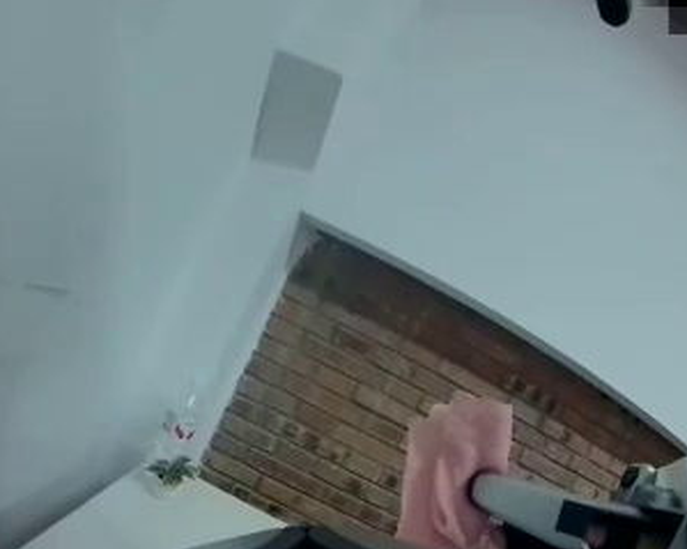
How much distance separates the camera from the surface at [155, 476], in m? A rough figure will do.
0.48m
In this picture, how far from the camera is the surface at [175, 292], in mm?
688mm
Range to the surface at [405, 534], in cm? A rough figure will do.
18cm
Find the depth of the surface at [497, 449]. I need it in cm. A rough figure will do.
20cm
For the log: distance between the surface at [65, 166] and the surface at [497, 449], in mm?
471mm
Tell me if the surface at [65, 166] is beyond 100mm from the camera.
Yes
